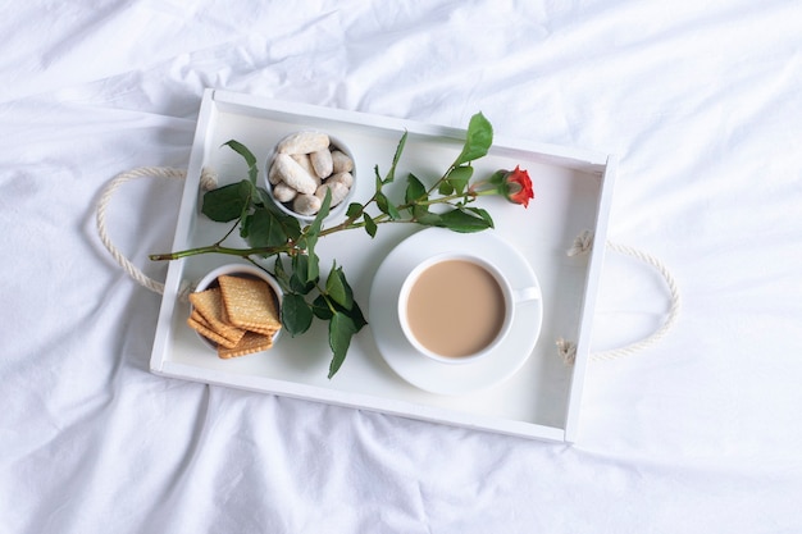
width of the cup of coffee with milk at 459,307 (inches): 4
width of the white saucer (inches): 6
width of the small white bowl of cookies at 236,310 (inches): 3
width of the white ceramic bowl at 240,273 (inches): 3
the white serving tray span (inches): 16
